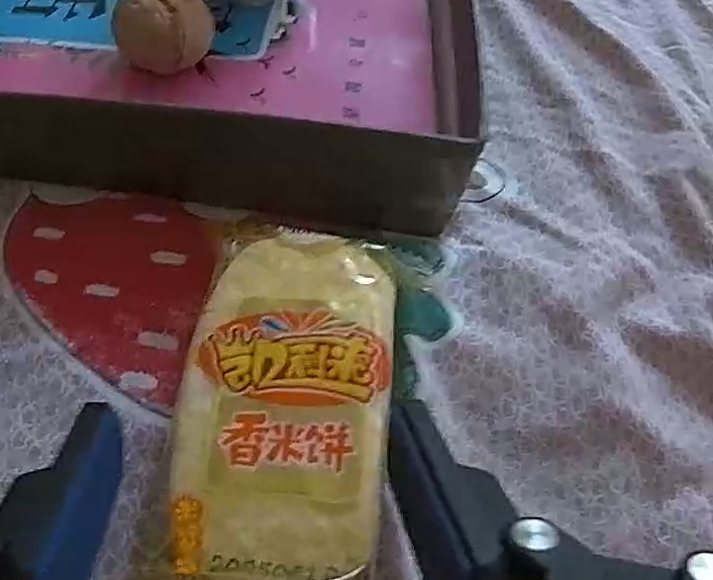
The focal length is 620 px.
**farther from camera: point (256, 445) or point (480, 449)?
[A] point (256, 445) [B] point (480, 449)**
B

**farther from camera: point (233, 390) or point (90, 182)?
[A] point (90, 182) [B] point (233, 390)**
A

**farther from camera: point (416, 272) or point (4, 575)?
[A] point (4, 575) [B] point (416, 272)**
B

**how far between point (233, 390) and point (480, 449)
[A] 9 cm [B] 6 cm [C] 13 cm [D] 19 cm**
B

**What distance is there between point (256, 445) and point (4, 575)?
[A] 8 cm [B] 5 cm [C] 3 cm [D] 2 cm**
B

**Straight-line distance, point (612, 533) to point (90, 182)?
[A] 25 cm [B] 37 cm [C] 56 cm [D] 17 cm**
D

**What's the camera depth reading for point (612, 533)?
[A] 6 cm [B] 13 cm [C] 3 cm**
B

